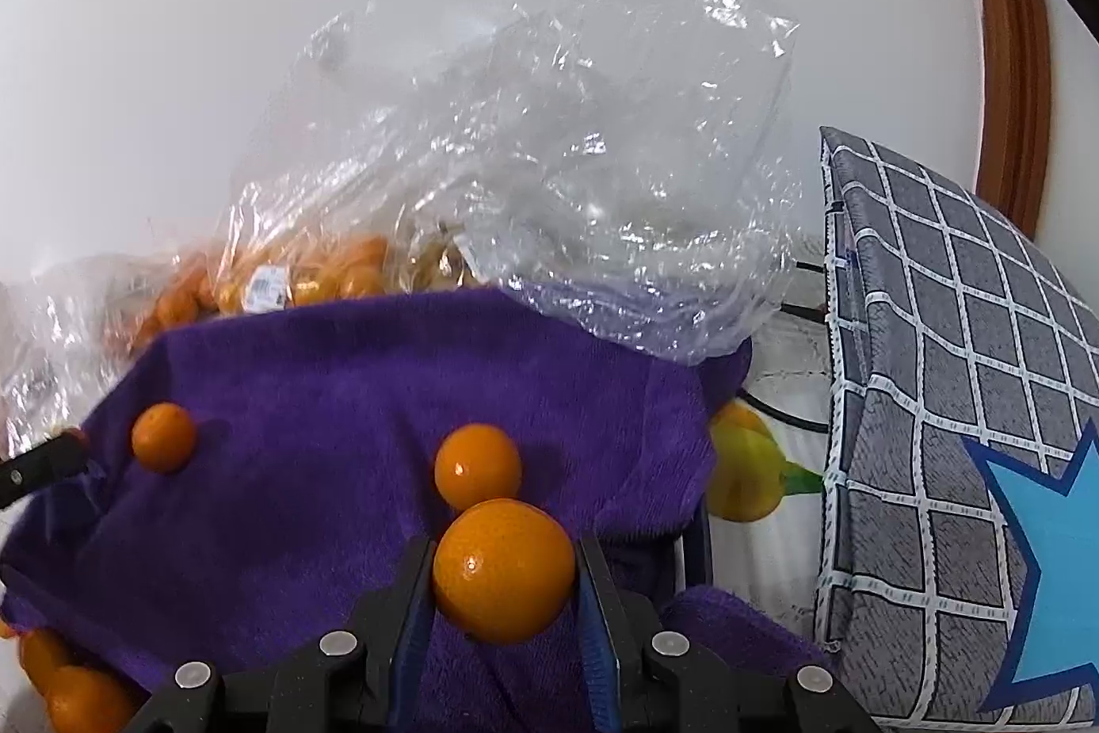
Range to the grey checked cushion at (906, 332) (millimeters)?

155 millimeters.

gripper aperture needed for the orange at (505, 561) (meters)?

0.031 meters.

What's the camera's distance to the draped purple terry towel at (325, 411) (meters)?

0.240 meters.

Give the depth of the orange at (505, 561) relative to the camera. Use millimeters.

98 millimeters.

